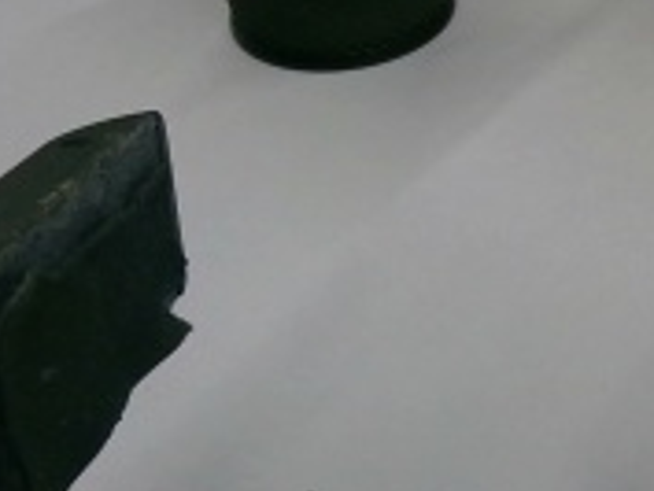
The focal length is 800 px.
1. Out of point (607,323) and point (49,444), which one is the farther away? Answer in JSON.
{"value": "point (607,323)"}
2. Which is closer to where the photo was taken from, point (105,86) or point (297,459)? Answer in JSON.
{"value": "point (297,459)"}
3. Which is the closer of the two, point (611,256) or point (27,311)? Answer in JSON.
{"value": "point (27,311)"}
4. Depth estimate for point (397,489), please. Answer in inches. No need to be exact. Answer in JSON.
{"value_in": 6}
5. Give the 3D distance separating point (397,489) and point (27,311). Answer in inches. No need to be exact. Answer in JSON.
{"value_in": 4}
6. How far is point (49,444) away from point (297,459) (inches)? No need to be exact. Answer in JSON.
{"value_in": 4}
